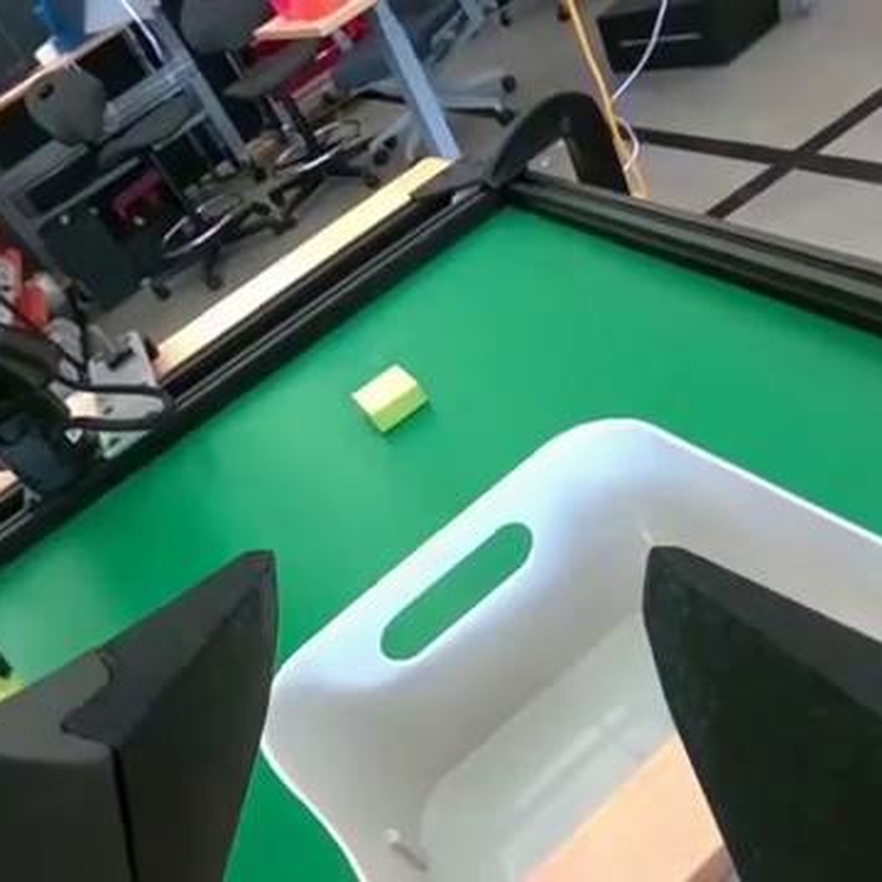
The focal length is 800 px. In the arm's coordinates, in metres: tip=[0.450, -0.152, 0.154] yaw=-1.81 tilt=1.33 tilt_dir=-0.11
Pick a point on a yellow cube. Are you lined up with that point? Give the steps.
Yellow cube: at (385, 400)
Going straight down, the gripper lands: below the image
Gap right in the image: about -0.077 m
Gap up in the image: about 0.279 m
Image right, in the arm's axes = (cos(yaw), sin(yaw)) = (cos(-1.81), sin(-1.81)) = (-0.237, -0.972)
Image up, in the arm's axes = (-sin(yaw), cos(yaw)) = (0.972, -0.237)
Move = gap right * image right + gap up * image up = -0.077 * (-0.237, -0.972) + 0.279 * (0.972, -0.237) = (0.289, 0.009) m
New position = tip + move = (0.450, -0.152) + (0.289, 0.009) = (0.739, -0.143) m
Length of the move = sqrt(0.289^2 + 0.009^2) = 0.289 m
Lined up (within 0.02 m)? 0.289 >= 0.02, so no
